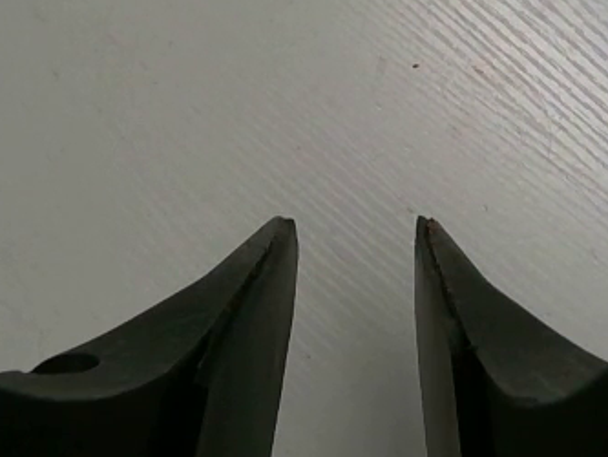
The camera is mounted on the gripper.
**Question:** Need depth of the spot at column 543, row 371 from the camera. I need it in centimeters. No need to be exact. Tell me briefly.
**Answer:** About 7 centimetres.

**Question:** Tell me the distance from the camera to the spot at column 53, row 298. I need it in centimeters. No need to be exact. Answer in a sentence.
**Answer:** That's 28 centimetres.

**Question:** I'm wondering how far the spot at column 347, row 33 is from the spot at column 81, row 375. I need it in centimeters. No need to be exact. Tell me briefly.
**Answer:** Best guess: 19 centimetres.

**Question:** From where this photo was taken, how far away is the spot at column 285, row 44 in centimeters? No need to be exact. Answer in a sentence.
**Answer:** It's about 25 centimetres away.

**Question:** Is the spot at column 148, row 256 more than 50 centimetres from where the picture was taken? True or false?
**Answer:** False.

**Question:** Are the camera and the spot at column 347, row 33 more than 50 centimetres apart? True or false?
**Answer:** False.

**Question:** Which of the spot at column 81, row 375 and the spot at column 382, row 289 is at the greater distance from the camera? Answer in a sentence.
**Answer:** That's the spot at column 382, row 289.

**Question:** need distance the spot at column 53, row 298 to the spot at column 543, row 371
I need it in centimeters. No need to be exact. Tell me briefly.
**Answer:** Roughly 24 centimetres in a straight line.

